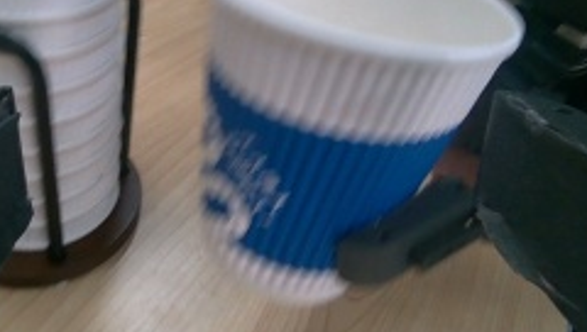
What's the depth to point (258, 45), in millimetres? No need to be exact. Reply in plain English.
Answer: Point (258, 45) sits 112 millimetres from the camera.
Do you have the cup in sight? Yes or no?
Answer: yes
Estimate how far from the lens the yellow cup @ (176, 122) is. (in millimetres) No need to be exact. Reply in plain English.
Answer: I can't find the yellow cup in this picture.
Depth order question: does point (64, 32) come after point (196, 208) going away from the camera? Yes or no?
Answer: no
